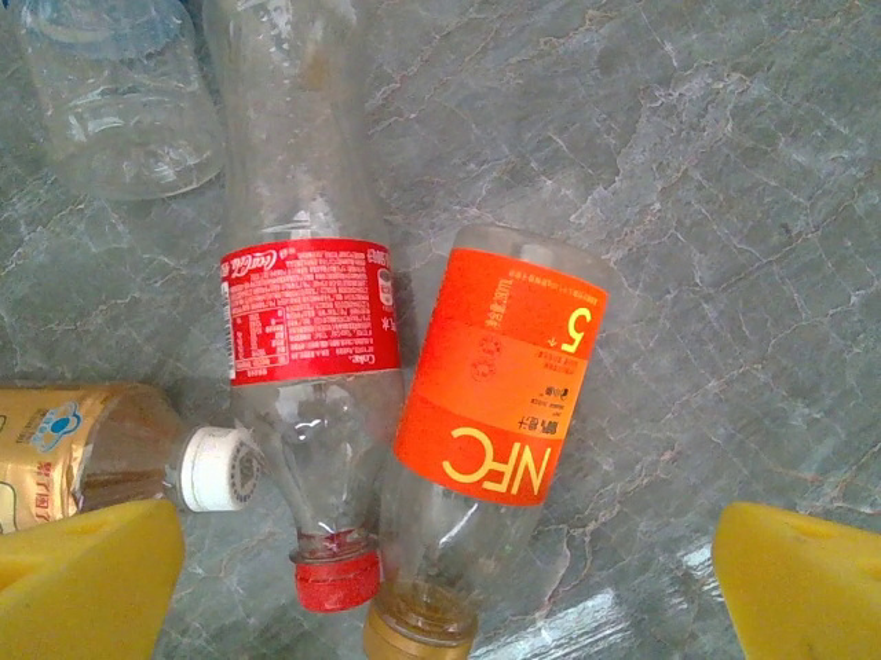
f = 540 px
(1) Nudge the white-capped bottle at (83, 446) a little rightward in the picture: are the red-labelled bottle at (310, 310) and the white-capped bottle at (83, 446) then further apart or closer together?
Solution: closer together
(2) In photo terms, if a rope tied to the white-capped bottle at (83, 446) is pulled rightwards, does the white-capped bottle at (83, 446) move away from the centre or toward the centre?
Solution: toward the centre
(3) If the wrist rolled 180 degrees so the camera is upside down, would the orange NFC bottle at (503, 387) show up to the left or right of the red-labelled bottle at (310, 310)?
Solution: left
